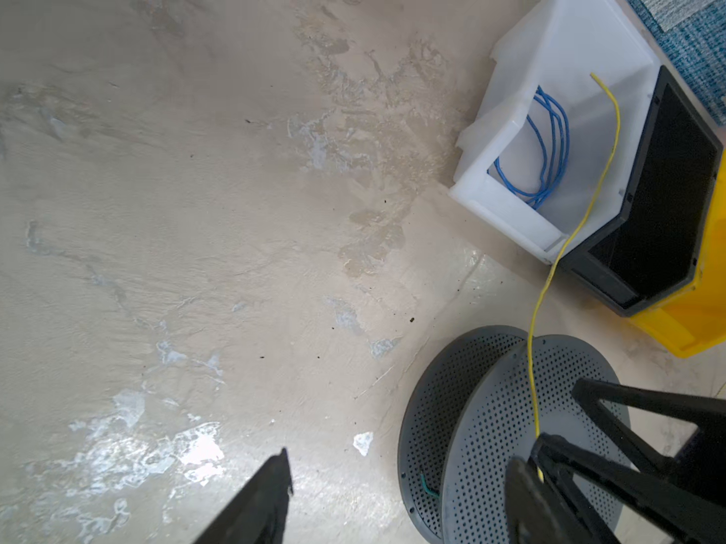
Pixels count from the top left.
(1) Would an arrow drawn from the gripper pointing toward the grey perforated spool @ (493,436) aim to the left or right?
Solution: Right.
(2) If we cropped this photo down to only its right half, would the grey perforated spool @ (493,436) still be in it?
Solution: Yes.
